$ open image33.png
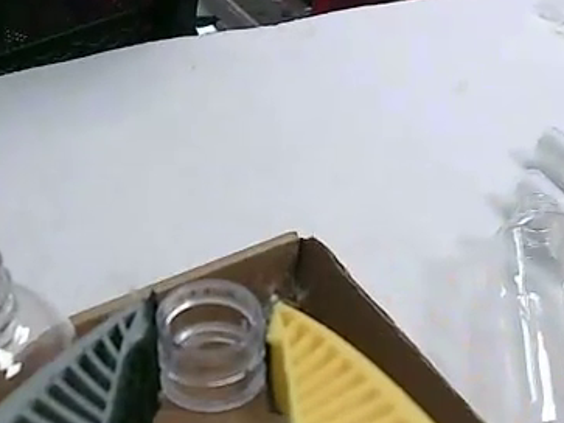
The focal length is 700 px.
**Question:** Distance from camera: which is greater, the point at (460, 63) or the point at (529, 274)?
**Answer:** point at (460, 63)

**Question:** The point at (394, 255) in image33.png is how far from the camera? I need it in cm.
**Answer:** 29.3

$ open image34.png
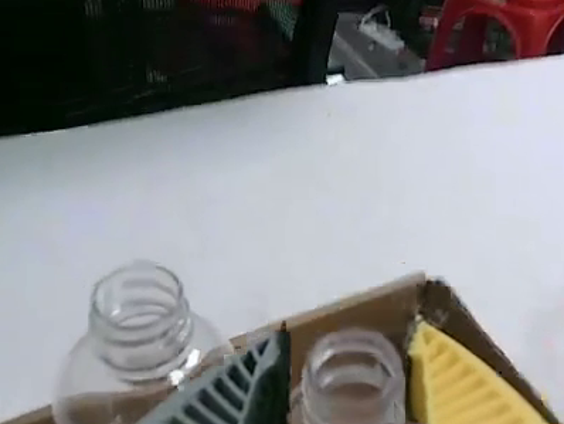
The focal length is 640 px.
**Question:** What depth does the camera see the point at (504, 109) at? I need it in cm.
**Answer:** 39.3

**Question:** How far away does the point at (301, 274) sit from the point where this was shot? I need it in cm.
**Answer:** 28.5

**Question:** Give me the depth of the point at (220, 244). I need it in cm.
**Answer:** 29.3

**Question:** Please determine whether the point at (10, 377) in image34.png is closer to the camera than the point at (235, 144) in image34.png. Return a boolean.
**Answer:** True

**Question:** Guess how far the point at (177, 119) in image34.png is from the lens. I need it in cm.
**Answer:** 35.3

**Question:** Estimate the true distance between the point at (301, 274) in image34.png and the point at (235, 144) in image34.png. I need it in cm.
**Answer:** 9.2

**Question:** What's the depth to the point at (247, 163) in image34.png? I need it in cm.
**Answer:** 33.4

